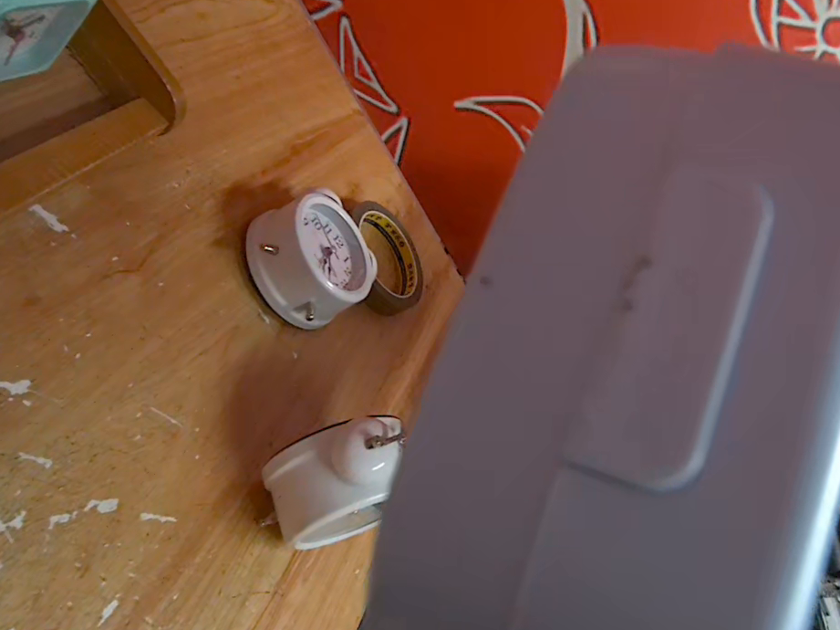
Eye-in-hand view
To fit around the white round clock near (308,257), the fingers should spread nine centimetres.
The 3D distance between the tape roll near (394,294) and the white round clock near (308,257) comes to seventeen centimetres.
